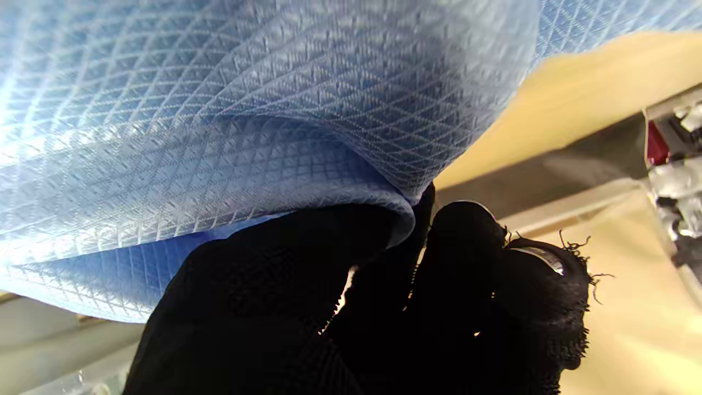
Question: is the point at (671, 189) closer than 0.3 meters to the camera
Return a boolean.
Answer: false

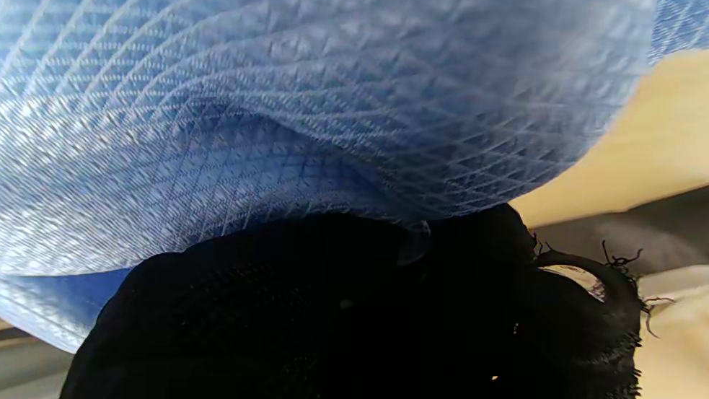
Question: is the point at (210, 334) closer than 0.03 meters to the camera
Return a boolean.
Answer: false

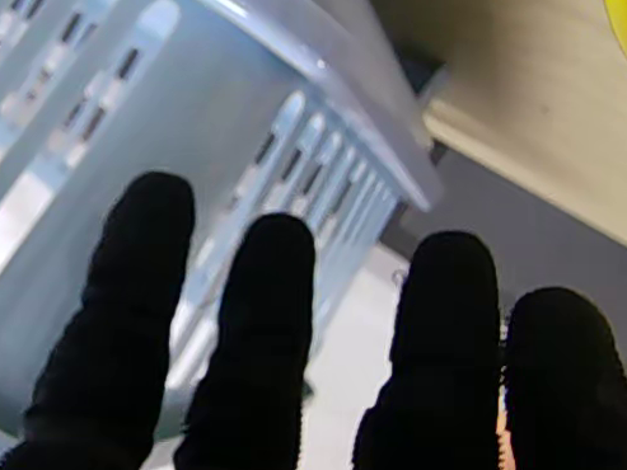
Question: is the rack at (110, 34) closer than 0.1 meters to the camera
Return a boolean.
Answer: false

